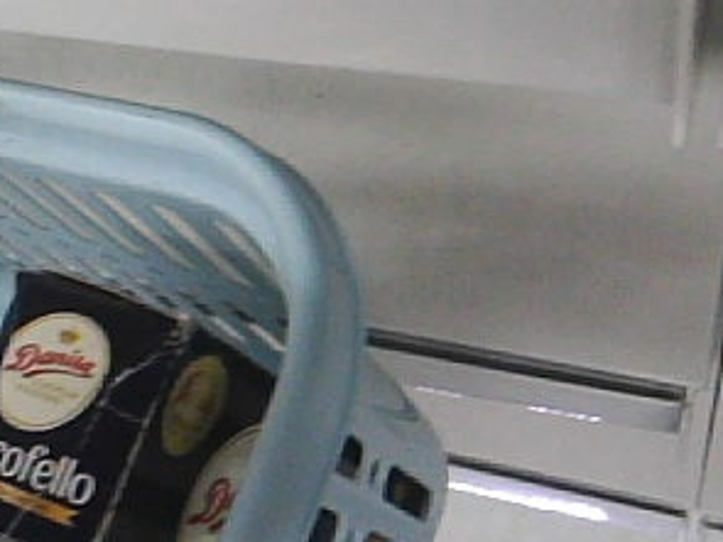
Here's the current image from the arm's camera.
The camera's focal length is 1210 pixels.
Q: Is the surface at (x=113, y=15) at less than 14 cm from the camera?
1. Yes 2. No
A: 2
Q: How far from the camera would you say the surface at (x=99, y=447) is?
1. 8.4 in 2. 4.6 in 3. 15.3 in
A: 1
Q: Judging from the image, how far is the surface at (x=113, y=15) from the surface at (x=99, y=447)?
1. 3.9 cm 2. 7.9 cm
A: 2
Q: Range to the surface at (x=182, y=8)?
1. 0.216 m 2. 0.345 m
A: 1
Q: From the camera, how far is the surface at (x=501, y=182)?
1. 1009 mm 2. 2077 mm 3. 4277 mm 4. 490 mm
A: 4
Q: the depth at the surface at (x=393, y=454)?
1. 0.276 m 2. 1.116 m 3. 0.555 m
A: 1
